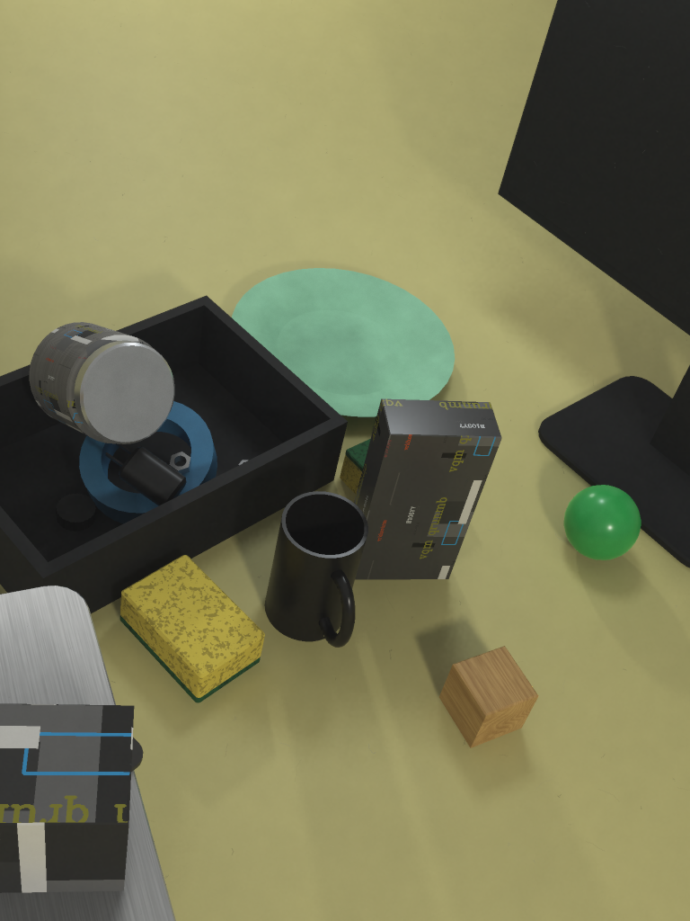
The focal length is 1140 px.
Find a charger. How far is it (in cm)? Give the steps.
Location: (150, 475)
Edges: (133, 486), (155, 456)
Size in the image = √((155 − 133)² + (486 − 456)²) = 37 px
Actual size ≈ 3.0 cm
Distance from the camera = focal length × actual size ÷ size in the image = 1140 × 3.0 ÷ 37 = 92.4 cm
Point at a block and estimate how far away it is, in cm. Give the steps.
Location: (488, 696)
Edges: (466, 659), (510, 731)
Size in the image = √((510 − 466)² + (731 − 659)²) = 84 px
Actual size ≈ 6.7 cm
Distance from the camera = focal length × actual size ÷ size in the image = 1140 × 6.7 ÷ 84 = 90.9 cm
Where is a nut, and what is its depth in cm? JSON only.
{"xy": [178, 458], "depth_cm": 94.5}
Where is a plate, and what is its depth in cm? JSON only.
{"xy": [349, 336], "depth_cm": 117.9}
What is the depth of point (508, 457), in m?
1.099
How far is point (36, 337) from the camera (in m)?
1.103
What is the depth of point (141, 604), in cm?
86.2
